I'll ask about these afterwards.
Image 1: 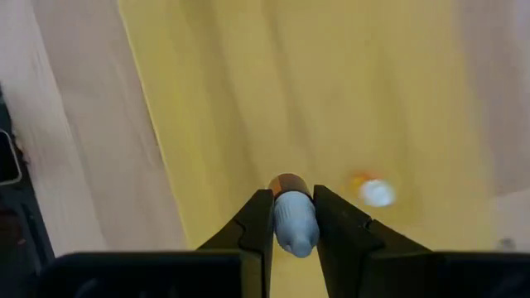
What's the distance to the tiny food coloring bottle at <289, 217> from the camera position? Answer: Its depth is about 8.5 cm.
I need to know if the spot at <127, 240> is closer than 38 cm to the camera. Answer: yes
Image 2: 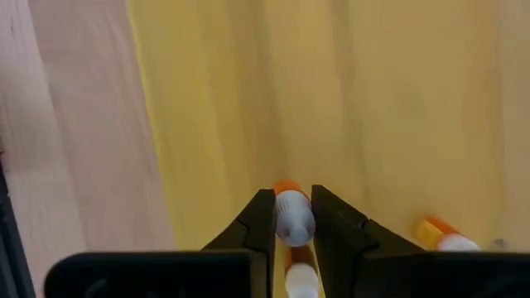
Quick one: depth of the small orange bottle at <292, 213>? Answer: Maybe 9.1 cm.
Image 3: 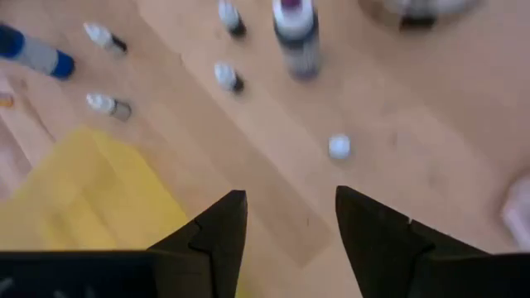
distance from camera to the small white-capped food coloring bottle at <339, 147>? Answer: The small white-capped food coloring bottle at <339, 147> sits about 22.6 cm away.
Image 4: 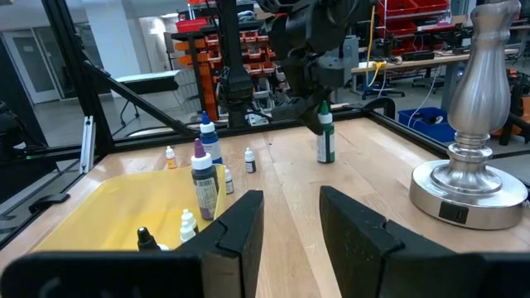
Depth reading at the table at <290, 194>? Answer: Approximately 43.3 cm.
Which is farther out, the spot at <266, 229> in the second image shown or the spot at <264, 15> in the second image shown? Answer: My answer is the spot at <264, 15> in the second image shown.
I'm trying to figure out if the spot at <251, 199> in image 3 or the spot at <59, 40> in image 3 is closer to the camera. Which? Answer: The spot at <251, 199> in image 3 is nearer the lens.
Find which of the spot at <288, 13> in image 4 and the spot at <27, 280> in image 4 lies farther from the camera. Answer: Farther: the spot at <288, 13> in image 4
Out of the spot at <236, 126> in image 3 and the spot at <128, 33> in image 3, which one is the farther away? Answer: The more distant is the spot at <128, 33> in image 3.
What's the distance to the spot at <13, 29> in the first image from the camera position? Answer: Around 21.3 cm.
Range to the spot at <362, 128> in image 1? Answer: 22.1 cm, roughly.
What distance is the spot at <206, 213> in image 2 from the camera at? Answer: Somewhere near 16.8 cm.
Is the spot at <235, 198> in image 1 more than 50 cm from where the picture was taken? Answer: no
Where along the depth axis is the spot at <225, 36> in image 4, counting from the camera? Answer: It's roughly 62.5 cm from the lens.
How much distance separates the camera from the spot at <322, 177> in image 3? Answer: Depth: 25.6 cm.
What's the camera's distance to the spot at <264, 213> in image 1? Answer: The depth is 7.8 cm.
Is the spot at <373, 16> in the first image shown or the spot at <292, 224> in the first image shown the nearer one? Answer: The spot at <292, 224> in the first image shown sits closer.
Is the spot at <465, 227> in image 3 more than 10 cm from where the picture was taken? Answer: yes
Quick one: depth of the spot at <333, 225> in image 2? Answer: Roughly 7.4 cm from the viewpoint.
